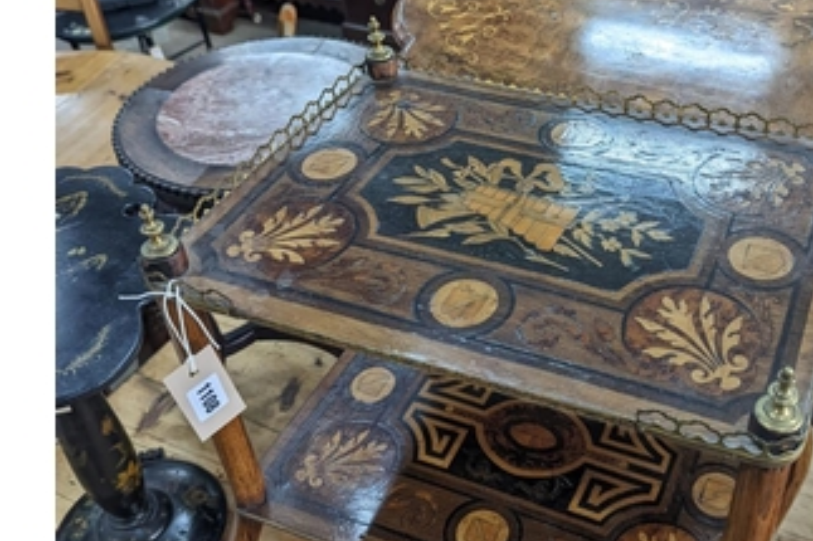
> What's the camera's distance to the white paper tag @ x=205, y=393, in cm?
About 91.8 cm from the camera.
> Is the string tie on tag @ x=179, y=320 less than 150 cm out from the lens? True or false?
true
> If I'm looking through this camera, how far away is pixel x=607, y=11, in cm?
It's 130.5 cm away.
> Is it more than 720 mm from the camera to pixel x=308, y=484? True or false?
true
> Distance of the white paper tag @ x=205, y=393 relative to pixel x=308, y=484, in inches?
That's roughly 8.1 in.
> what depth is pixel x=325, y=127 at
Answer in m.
Its depth is about 1.042 m.
